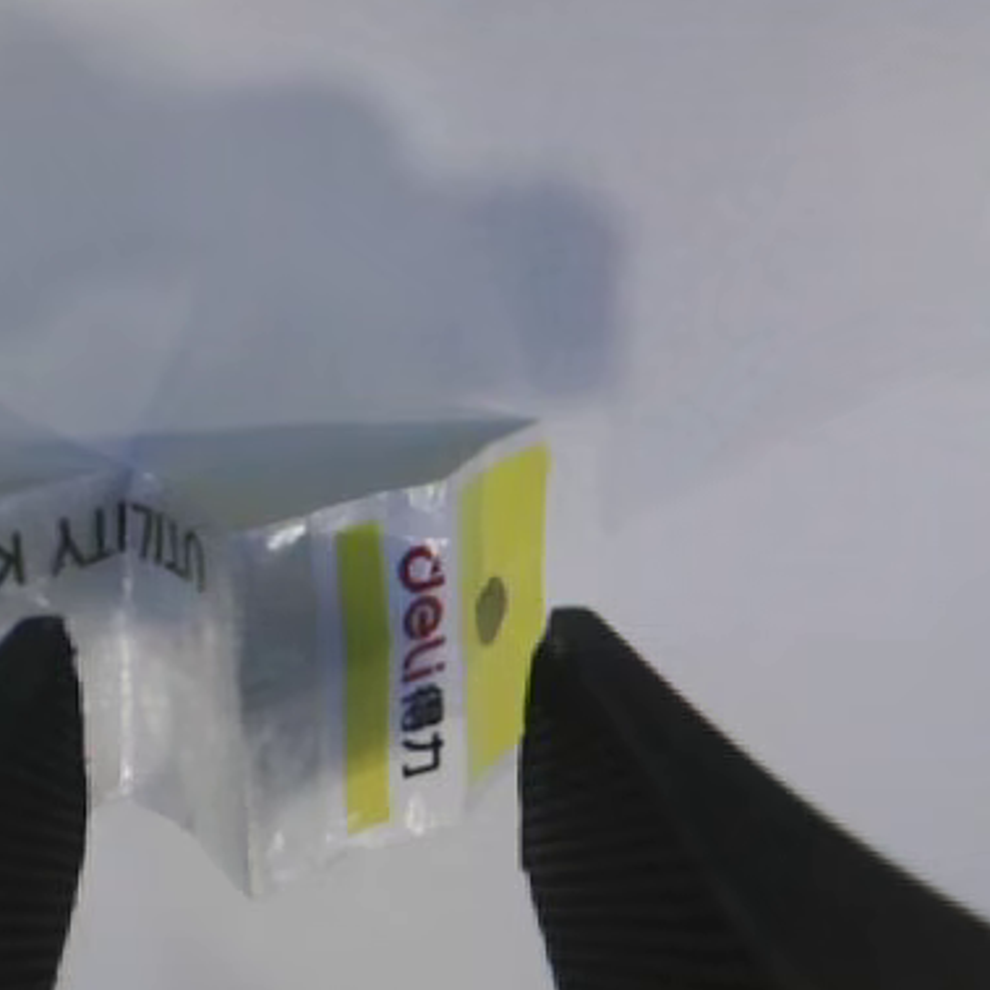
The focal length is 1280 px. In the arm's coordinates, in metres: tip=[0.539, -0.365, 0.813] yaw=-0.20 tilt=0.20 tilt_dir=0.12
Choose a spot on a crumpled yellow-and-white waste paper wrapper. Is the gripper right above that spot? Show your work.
Crumpled yellow-and-white waste paper wrapper: at (257, 641)
Spot straight below the gripper: (295, 644)
Gap right in the picture ~ -0.003 m
Gap up in the picture ~ 0.000 m
Picture right, in the arm's axes = (cos(yaw), sin(yaw)) = (cos(-0.20), sin(-0.20)) = (0.980, -0.199)
Picture up, in the arm's axes = (-sin(yaw), cos(yaw)) = (0.199, 0.980)
Move = gap right * picture right + gap up * picture up = -0.003 * (0.980, -0.199) + 0.000 * (0.199, 0.980) = (-0.003, 0.001) m
Goal = tip + move = (0.539, -0.365) + (-0.003, 0.001) = (0.536, -0.364) m
Length of the move = sqrt((-0.003)**2 + 0.001**2) = 0.003 m
Lined up (within 0.02 m)? 0.003 < 0.02, so yes
